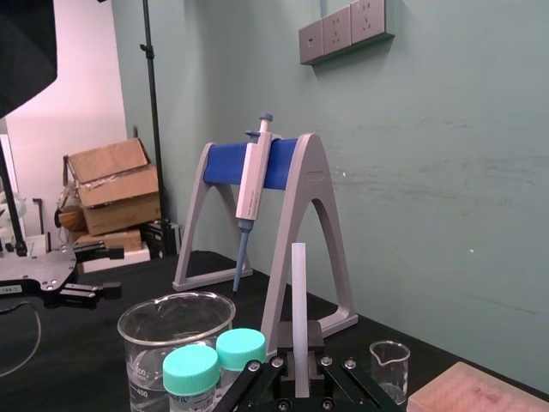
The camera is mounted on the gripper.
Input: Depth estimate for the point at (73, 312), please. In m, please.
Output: 0.551m.
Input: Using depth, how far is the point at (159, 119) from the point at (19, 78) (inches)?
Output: 33.6in.
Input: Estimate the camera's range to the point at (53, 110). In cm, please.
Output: 227.2cm.
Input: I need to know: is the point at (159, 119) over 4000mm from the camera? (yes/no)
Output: No.
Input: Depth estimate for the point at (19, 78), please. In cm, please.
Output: 107.3cm.
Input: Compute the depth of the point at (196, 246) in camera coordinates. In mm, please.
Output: 1738mm.
